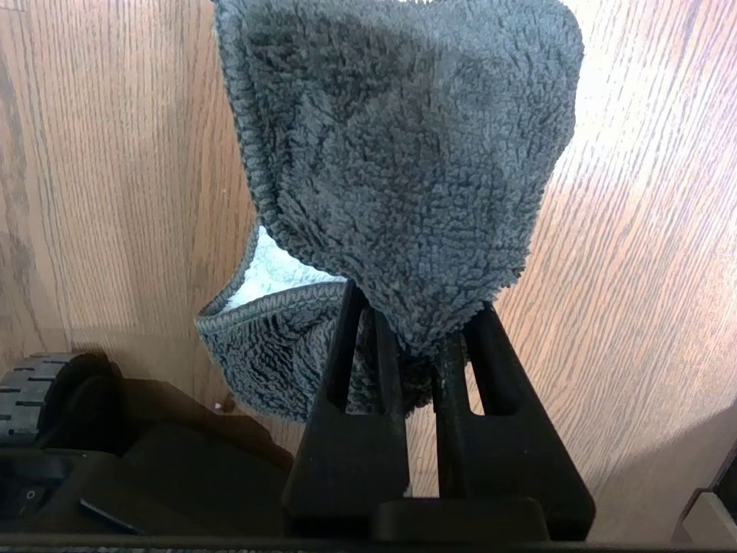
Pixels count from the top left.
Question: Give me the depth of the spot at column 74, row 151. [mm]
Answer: 421 millimeters

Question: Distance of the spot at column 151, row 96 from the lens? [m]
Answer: 0.40 meters

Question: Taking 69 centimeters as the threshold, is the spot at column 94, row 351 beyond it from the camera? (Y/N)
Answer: N

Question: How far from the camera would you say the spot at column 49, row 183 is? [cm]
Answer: 43 centimeters

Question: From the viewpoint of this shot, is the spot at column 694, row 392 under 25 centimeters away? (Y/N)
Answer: N

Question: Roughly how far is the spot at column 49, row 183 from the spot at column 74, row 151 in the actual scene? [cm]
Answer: 4 centimeters

